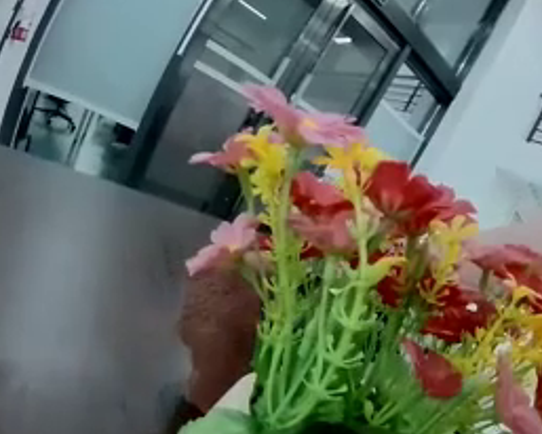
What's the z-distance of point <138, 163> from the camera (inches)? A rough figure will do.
94 inches
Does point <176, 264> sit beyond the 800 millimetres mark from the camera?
no
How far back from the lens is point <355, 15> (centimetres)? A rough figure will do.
256 centimetres
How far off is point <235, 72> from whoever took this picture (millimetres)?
2444 millimetres
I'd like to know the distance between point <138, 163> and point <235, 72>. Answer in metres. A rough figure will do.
0.99 metres
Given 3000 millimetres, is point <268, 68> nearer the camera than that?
yes
